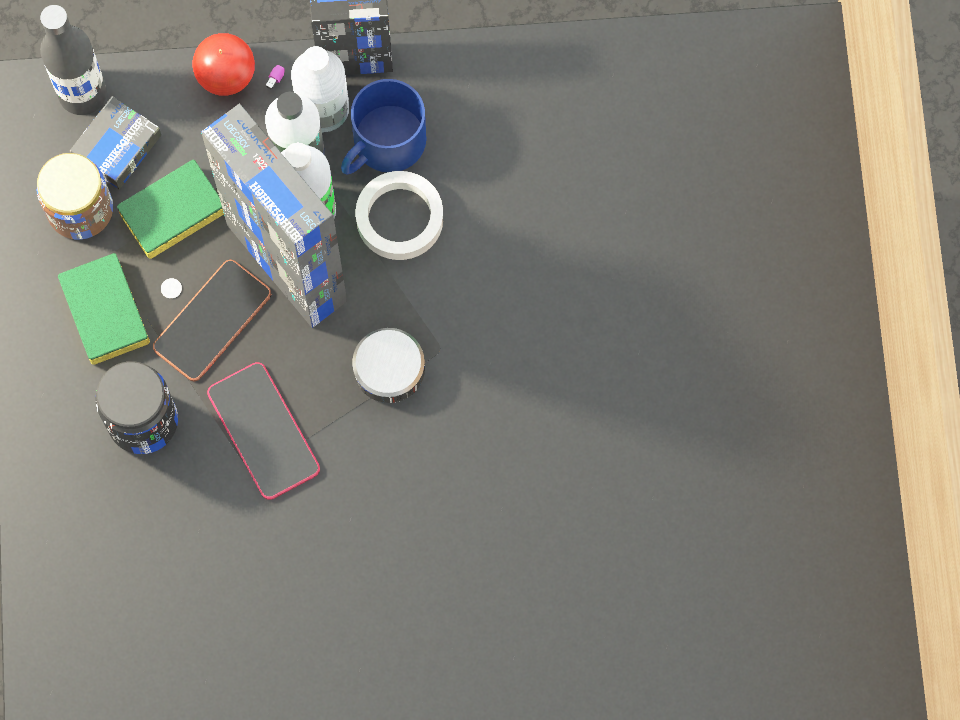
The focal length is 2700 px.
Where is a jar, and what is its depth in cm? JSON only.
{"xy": [74, 196], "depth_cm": 317.8}
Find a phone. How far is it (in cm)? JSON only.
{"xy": [263, 430], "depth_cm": 319.0}
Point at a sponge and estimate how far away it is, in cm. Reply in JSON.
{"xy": [103, 309], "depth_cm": 321.2}
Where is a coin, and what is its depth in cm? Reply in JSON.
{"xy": [171, 288], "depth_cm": 324.5}
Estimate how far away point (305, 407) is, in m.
3.206
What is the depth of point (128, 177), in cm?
328.6
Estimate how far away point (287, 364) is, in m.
3.221
